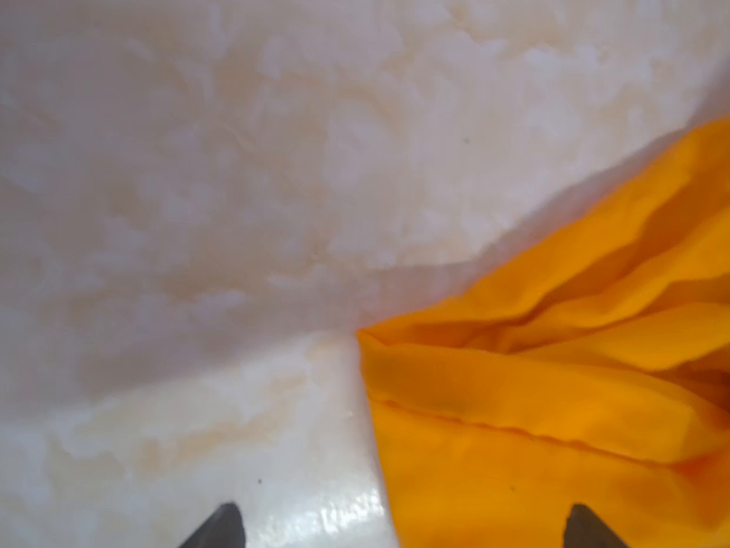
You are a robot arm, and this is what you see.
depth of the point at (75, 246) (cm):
13.1
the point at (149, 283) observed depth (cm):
13.5
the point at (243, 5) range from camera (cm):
13.6
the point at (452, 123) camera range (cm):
14.9
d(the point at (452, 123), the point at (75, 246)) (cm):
13.0
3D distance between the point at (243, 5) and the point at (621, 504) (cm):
19.9
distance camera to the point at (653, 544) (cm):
11.9
